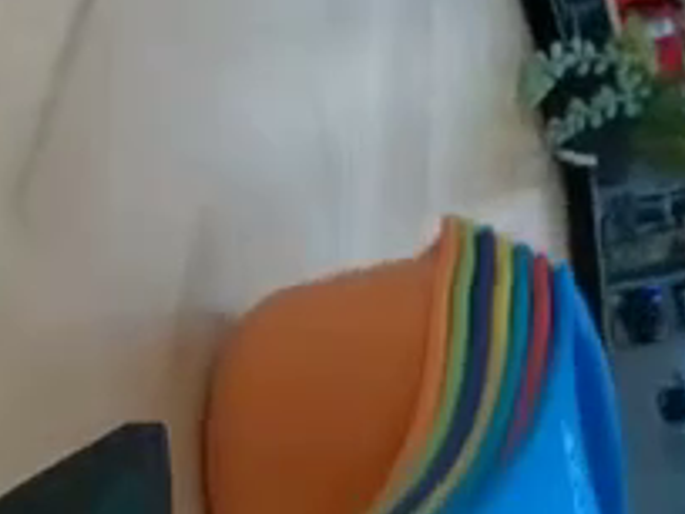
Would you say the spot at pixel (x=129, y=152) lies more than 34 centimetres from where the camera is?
no
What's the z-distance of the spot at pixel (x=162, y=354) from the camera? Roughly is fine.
about 17 centimetres
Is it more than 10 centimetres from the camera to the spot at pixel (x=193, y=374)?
yes
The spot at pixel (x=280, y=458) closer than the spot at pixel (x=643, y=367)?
yes
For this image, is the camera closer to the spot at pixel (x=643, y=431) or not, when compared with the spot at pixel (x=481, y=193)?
no
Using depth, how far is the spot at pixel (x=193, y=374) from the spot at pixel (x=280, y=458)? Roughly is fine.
about 2 centimetres
